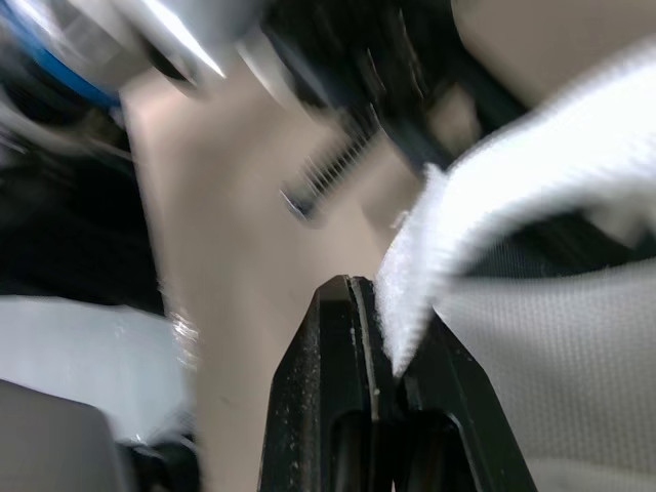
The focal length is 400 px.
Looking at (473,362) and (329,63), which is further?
(329,63)

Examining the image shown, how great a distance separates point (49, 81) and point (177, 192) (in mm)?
105

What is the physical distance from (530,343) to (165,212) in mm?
263

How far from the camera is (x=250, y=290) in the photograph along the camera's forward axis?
0.230m

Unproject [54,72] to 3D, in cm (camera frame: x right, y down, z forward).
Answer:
(-13.1, -8.4, 18.9)

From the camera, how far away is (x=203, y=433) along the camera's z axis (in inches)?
9.09

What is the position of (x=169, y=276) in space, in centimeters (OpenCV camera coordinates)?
(-11.0, 1.9, 27.5)

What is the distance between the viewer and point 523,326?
3.56 inches

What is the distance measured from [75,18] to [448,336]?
0.192 meters

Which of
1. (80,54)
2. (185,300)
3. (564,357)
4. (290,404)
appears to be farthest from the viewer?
(185,300)

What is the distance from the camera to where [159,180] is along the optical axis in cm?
30.0

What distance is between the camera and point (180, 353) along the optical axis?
0.811 feet

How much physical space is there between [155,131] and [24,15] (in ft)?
0.471

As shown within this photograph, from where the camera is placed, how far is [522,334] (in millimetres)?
91

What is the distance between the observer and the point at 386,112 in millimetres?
112

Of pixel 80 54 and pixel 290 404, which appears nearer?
pixel 290 404

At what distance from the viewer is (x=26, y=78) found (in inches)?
7.49
